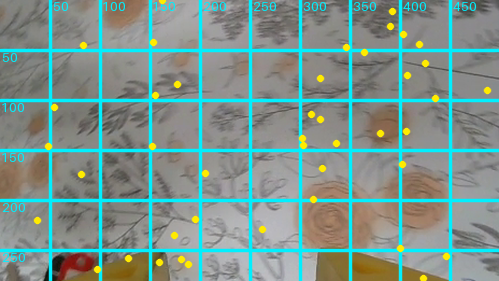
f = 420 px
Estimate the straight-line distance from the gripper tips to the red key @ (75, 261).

roughly 21.0 centimetres

